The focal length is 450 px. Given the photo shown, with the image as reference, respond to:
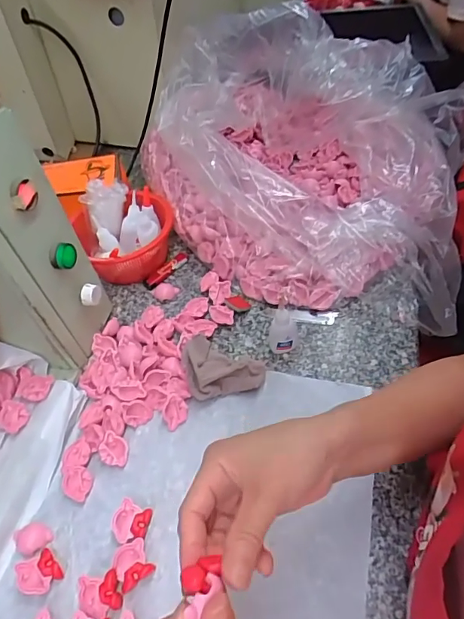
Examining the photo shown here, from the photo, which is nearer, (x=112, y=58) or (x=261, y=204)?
(x=261, y=204)

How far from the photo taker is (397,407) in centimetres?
34.6

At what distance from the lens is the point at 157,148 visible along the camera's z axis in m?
0.721

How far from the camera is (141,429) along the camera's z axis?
19.97 inches

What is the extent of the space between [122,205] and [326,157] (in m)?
0.340

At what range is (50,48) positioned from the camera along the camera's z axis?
2.459 ft

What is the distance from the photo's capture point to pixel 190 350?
0.512 metres

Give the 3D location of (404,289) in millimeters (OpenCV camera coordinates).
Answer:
(224, -26, 576)

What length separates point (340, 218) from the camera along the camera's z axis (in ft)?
1.905

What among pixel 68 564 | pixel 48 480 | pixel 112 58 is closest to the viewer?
pixel 68 564

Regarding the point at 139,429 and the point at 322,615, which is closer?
the point at 322,615

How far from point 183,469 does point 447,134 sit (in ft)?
2.159

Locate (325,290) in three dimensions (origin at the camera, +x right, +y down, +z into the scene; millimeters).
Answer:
(121, -25, 579)

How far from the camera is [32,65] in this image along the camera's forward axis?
2.434ft

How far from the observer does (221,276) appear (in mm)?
633

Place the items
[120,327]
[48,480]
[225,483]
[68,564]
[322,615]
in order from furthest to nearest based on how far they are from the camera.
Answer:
[120,327]
[48,480]
[68,564]
[322,615]
[225,483]

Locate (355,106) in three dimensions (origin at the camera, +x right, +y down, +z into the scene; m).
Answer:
(0.186, -0.304, 0.664)

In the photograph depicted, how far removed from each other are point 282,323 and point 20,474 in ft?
1.046

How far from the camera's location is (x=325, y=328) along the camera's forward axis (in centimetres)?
56.6

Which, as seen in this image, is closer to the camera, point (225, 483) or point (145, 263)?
point (225, 483)

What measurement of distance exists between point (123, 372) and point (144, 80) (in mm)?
619

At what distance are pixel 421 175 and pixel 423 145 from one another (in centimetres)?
6.7

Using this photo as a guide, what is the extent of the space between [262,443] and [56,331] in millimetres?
302
